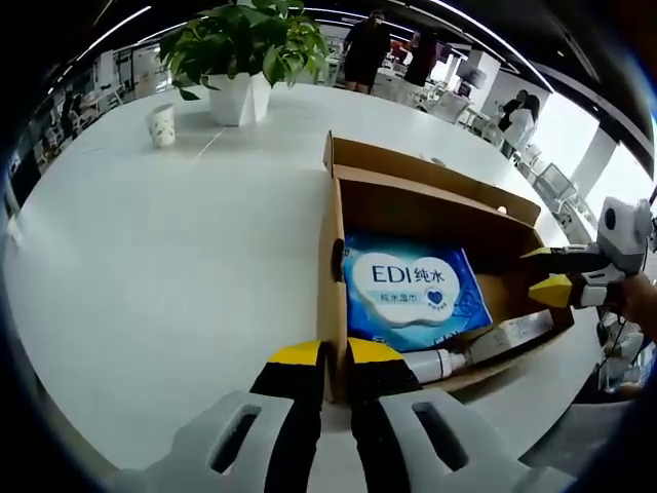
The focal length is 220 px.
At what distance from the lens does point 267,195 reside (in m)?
0.272

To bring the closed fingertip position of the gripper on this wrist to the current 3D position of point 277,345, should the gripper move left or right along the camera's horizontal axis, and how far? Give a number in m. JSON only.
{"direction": "left", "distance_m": 0.047}

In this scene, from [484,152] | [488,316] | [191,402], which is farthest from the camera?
[484,152]

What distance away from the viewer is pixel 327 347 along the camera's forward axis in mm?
110

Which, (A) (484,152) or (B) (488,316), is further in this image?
(A) (484,152)

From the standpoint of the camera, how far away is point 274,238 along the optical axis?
232 millimetres

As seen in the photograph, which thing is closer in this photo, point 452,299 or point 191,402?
point 191,402

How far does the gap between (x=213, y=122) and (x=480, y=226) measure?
570mm

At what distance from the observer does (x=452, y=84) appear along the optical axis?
2.912m

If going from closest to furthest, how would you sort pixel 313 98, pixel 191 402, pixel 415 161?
pixel 191 402 → pixel 415 161 → pixel 313 98

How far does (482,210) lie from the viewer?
0.193m

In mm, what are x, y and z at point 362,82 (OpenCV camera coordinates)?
(348, -2058, 2200)

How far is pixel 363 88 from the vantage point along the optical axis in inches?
89.39

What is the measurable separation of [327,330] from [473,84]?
434.6 centimetres

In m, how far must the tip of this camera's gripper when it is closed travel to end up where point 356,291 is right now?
0.053

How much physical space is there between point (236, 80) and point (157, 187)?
0.246 meters

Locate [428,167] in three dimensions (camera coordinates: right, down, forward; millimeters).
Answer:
(153, -125, 319)

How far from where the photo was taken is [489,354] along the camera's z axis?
142 mm

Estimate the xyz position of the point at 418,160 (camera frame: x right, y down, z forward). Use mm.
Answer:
(133, -133, 313)

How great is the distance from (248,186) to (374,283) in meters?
0.214

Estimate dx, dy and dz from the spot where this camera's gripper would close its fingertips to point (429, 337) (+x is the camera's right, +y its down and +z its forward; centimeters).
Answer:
(8.1, 2.8, 3.3)

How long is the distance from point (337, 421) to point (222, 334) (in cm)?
12.2

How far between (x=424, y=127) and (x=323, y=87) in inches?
18.26

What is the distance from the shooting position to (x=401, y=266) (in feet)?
0.650

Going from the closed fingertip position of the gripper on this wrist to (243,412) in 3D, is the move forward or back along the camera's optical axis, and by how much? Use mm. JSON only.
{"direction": "back", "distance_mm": 76}

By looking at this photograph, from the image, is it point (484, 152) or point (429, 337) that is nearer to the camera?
point (429, 337)

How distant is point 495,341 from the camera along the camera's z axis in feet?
0.463
